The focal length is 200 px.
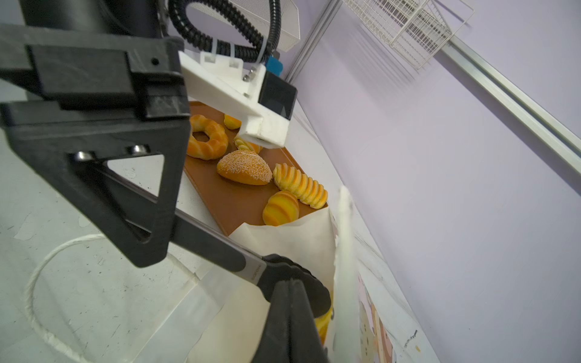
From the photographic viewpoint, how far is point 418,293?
507 millimetres

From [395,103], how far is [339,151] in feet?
0.68

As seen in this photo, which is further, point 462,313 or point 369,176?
point 369,176

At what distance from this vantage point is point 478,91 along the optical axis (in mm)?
421

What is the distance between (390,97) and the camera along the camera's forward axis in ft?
1.83

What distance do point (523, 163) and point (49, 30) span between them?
60.0 cm

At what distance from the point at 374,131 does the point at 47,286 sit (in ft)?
2.21

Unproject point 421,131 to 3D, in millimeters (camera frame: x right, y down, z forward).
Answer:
(332, -100, 500)

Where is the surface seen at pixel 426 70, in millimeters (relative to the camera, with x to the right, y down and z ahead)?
(340, -238, 494)

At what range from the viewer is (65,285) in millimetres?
223

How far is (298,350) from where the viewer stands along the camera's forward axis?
0.06 metres

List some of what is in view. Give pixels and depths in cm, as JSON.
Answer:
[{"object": "brown tray", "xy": [232, 201], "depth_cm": 38.9}]

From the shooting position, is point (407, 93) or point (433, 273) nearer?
point (433, 273)

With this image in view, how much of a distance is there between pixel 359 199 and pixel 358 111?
10.03 inches

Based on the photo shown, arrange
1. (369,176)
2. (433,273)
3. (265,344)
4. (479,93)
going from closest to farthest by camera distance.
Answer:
1. (265,344)
2. (479,93)
3. (433,273)
4. (369,176)

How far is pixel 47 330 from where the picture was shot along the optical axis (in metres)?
0.20

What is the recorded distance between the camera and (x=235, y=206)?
0.39 meters

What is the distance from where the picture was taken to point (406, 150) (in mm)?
528
